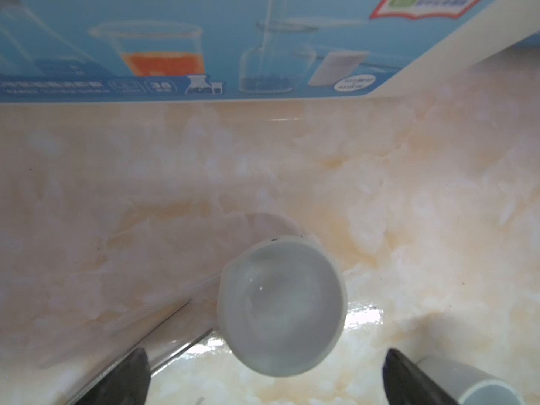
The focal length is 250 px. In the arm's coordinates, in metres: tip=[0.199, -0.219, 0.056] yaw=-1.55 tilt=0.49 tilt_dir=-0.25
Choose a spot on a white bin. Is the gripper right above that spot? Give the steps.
White bin: at (474, 46)
Spot straight below the gripper: (248, 316)
Error right in the image ≈ 0.078 m
Error up in the image ≈ 0.111 m
Image right, in the arm's axes = (cos(yaw), sin(yaw)) = (cos(-1.55), sin(-1.55)) = (0.021, -1.000)
Image up, in the arm's axes = (-sin(yaw), cos(yaw)) = (1.000, 0.021)
Move = error right × image right + error up × image up = 0.078 × (0.021, -1.000) + 0.111 × (1.000, 0.021) = (0.113, -0.076) m
New position = tip + move = (0.199, -0.219) + (0.113, -0.076) = (0.312, -0.295) m
Length of the move = √(0.113² + (-0.076)²) = 0.136 m
Lined up (within 0.02 m)? 0.136 ≥ 0.02, so no
